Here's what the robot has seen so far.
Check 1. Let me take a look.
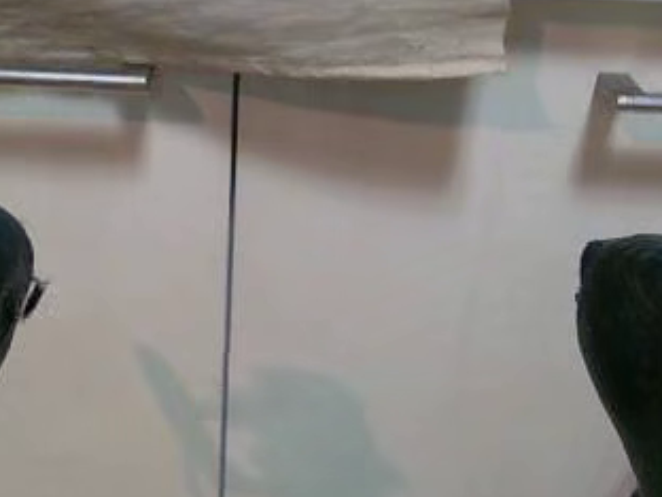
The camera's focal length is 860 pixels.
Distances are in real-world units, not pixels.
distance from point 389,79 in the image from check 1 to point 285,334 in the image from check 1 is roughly 18.6 cm
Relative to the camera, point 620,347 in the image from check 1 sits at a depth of 9.9 cm.
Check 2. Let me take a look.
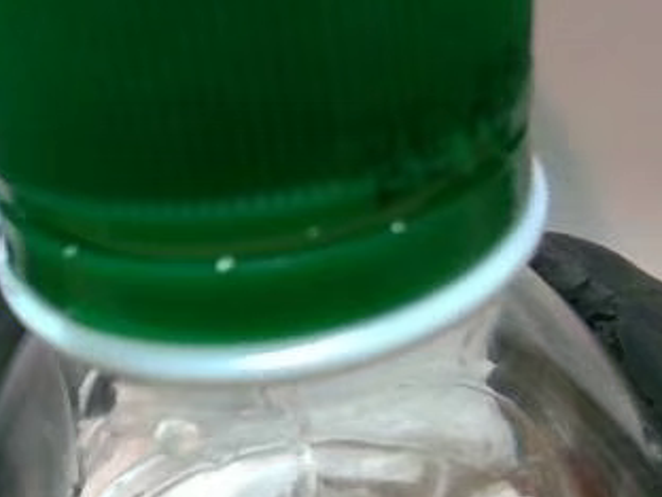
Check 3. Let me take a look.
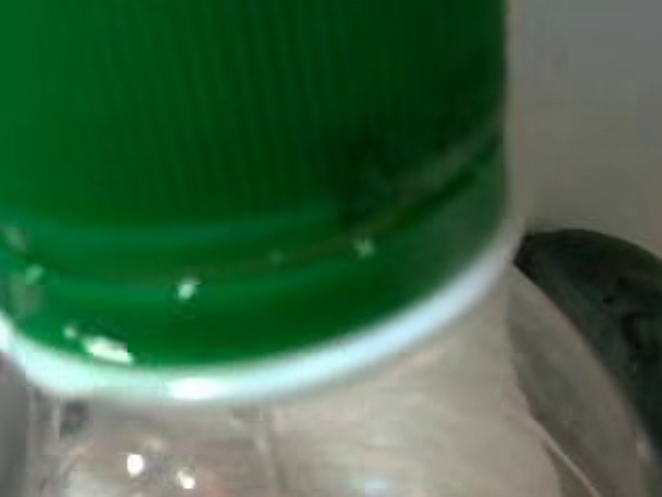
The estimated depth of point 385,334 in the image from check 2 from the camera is 6.6 cm.
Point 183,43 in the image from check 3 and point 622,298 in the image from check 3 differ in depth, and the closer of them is point 183,43 in the image from check 3.
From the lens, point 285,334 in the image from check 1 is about 56.4 cm away.
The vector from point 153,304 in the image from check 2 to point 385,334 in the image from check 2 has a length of 1.8 cm.
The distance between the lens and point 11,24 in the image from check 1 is 41.7 cm.
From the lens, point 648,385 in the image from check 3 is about 7.1 cm away.
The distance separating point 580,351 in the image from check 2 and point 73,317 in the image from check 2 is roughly 4.1 cm.
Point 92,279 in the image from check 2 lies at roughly 6.2 cm from the camera.
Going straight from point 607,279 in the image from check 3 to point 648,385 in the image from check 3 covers 1.0 cm.
